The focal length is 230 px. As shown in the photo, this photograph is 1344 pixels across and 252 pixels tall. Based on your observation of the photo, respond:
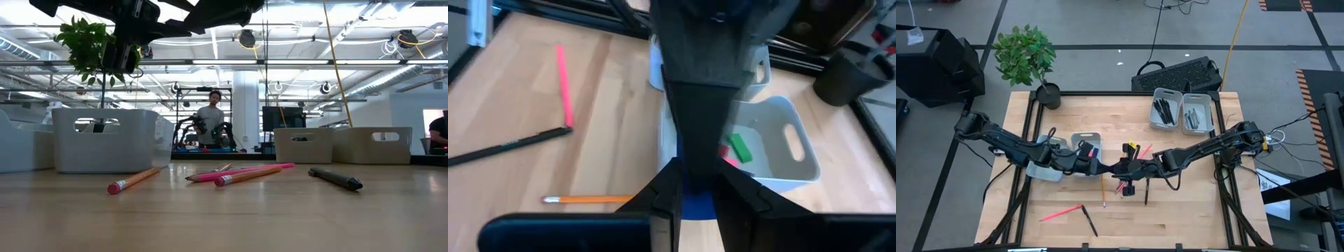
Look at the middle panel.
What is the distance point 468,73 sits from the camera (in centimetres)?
32.1

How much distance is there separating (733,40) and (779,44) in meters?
0.537

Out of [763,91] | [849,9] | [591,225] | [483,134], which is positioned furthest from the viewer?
[763,91]

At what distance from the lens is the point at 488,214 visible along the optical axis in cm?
23.3

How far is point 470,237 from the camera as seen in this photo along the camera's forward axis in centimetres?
22.0

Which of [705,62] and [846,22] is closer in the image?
[705,62]

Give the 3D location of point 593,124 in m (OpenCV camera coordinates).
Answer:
(-0.114, -0.004, 0.323)

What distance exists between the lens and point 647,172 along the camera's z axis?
0.302m

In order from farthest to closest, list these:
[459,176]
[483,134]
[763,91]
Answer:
[763,91]
[483,134]
[459,176]

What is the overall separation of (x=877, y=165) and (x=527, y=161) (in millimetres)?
580

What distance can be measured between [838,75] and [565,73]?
508 millimetres

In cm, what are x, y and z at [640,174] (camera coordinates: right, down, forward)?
(-4.3, 6.2, 29.8)

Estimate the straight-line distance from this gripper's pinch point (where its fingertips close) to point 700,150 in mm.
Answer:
27

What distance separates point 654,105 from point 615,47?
0.488 ft

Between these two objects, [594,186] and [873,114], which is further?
[873,114]

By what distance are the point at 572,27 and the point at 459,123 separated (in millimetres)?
253

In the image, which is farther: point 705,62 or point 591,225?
point 705,62

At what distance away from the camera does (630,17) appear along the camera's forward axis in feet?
1.397

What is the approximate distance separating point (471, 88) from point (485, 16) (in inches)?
5.02

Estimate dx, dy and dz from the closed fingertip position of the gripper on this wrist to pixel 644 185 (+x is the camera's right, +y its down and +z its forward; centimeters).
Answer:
(-4.7, 5.6, 18.2)

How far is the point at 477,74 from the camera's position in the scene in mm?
323

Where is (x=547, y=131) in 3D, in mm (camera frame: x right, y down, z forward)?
(-164, 5, 296)

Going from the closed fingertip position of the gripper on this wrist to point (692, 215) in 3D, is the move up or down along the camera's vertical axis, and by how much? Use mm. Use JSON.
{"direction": "down", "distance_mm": 20}

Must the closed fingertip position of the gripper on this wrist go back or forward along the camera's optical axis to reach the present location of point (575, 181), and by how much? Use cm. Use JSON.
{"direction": "forward", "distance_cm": 16.4}

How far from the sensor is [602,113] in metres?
0.337

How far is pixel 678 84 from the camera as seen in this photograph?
3.24 inches

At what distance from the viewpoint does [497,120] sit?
291mm
